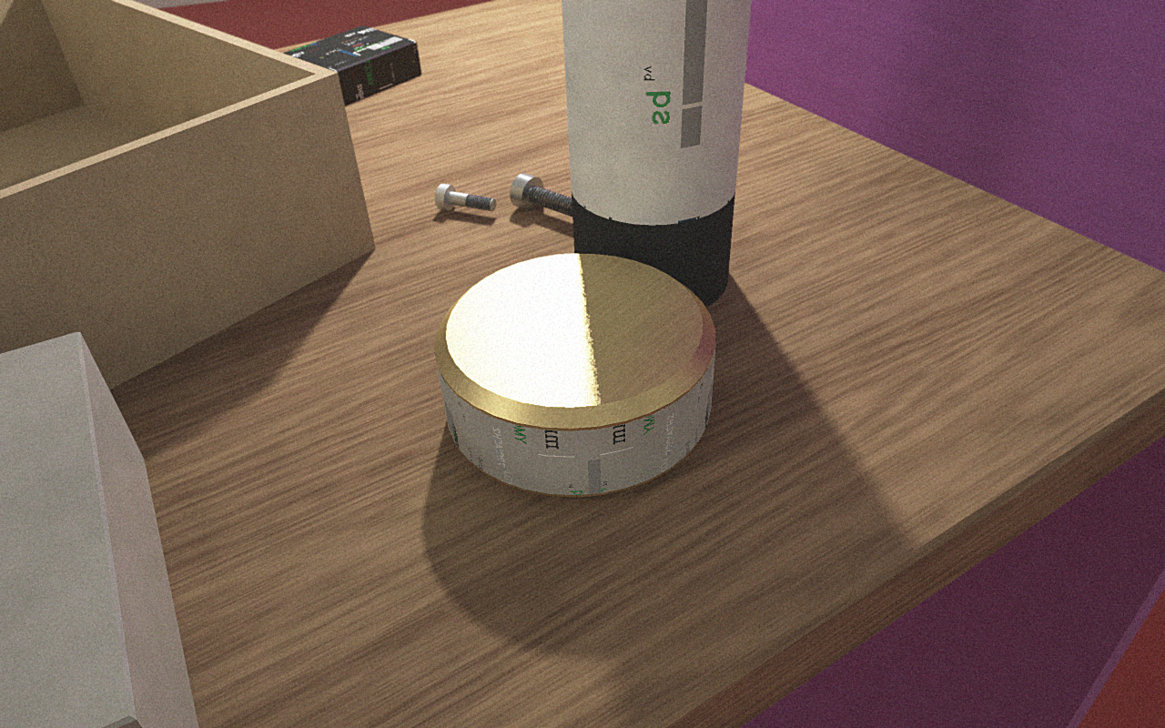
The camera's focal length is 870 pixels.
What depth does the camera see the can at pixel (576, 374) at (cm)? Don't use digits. Twenty-four centimetres
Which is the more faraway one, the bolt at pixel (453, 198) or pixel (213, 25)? Pixel (213, 25)
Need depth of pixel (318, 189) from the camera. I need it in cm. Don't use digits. Thirty-three centimetres
